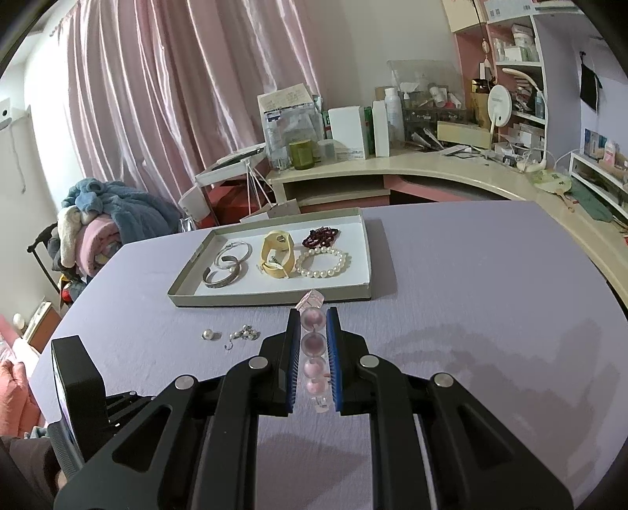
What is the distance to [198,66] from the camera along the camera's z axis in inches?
31.03

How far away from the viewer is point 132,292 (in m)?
0.392

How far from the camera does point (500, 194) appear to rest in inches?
19.04

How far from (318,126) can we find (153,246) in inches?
25.32

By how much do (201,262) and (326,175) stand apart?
0.475 m

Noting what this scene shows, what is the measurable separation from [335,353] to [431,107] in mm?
1060

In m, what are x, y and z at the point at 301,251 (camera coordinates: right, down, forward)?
(-0.019, -0.006, 0.383)

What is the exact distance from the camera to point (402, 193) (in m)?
0.738

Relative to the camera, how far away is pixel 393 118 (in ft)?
2.661

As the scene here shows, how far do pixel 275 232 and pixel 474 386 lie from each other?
328 mm

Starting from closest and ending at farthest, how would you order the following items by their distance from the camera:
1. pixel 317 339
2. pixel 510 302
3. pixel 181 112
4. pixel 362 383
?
pixel 362 383
pixel 317 339
pixel 510 302
pixel 181 112

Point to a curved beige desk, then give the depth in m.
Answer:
(431, 173), 0.608 m

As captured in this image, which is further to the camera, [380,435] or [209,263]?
[209,263]

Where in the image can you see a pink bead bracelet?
[312,344]

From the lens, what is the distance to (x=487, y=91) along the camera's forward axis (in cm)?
62.2

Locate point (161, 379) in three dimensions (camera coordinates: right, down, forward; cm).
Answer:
(-18.8, 15.4, 22.5)

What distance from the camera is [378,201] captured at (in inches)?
30.92

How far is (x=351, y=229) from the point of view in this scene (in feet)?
1.317

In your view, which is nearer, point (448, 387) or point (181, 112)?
point (448, 387)
